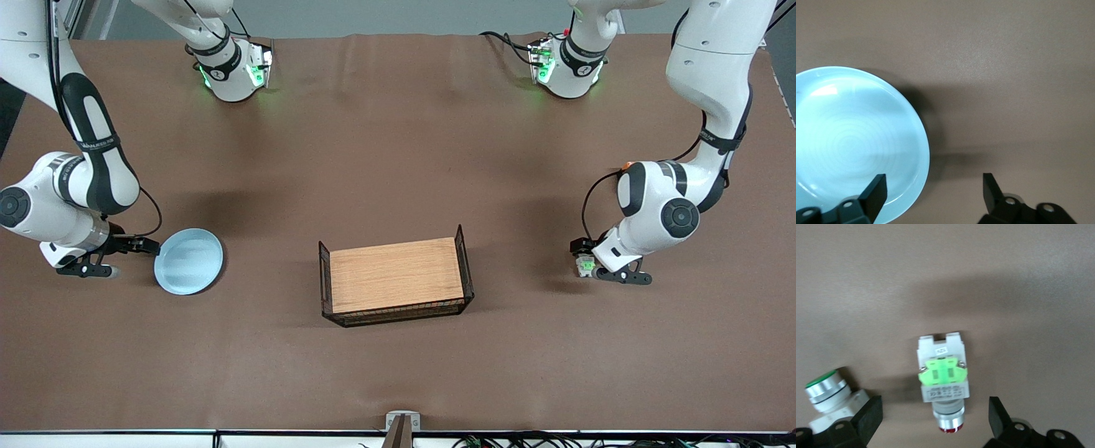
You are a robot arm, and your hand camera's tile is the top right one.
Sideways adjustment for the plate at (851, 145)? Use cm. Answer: 9.8 left
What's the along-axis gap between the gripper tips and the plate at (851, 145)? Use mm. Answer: 46
